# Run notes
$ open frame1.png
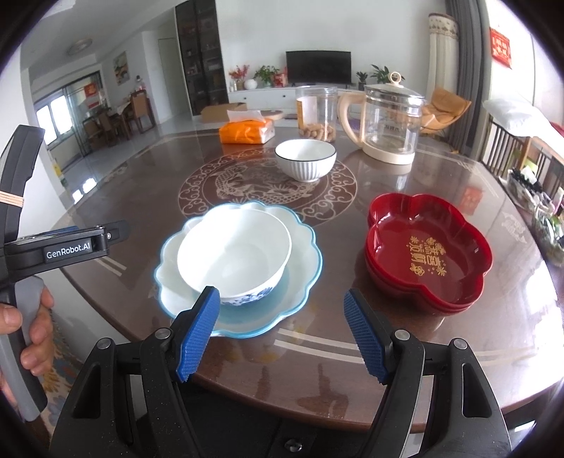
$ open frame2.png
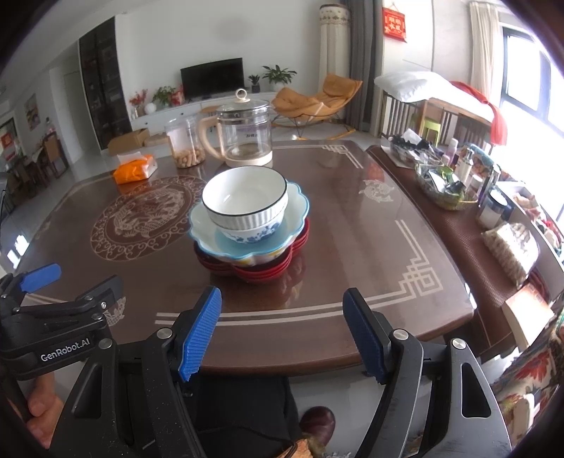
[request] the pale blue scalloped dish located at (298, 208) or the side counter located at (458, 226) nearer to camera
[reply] pale blue scalloped dish
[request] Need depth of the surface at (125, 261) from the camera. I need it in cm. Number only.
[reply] 35.5
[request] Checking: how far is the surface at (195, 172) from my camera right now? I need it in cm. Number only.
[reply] 59.8
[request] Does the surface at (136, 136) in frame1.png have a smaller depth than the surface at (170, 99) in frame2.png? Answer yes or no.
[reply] no
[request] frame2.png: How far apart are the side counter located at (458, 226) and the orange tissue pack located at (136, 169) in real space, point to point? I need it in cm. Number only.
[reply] 102.0
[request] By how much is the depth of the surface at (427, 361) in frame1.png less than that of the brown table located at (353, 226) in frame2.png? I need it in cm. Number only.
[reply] 34.7
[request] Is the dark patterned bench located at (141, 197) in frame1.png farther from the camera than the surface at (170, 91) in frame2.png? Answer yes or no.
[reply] no
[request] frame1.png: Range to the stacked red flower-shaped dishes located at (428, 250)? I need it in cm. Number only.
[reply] 23.0
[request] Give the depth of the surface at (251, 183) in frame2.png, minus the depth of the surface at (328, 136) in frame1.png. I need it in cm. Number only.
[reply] -21.6
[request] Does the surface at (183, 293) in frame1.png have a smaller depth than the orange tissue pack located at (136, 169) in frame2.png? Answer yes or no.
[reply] yes
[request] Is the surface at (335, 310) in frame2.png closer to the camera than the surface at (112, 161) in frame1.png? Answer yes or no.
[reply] yes
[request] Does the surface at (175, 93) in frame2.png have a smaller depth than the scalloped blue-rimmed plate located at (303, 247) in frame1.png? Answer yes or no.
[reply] no
